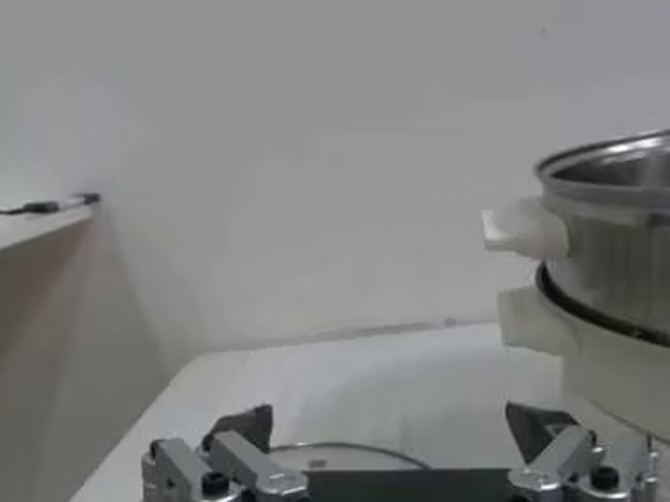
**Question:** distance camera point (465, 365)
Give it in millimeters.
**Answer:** The camera is 595 mm from point (465, 365).

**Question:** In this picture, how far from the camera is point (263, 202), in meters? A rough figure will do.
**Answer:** 0.71 m.

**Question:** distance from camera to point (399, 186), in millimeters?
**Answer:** About 679 mm from the camera.

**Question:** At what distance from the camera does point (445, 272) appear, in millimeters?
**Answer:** Estimated at 696 mm.

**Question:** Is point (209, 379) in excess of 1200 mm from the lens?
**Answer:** no

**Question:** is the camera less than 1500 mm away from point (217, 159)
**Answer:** yes

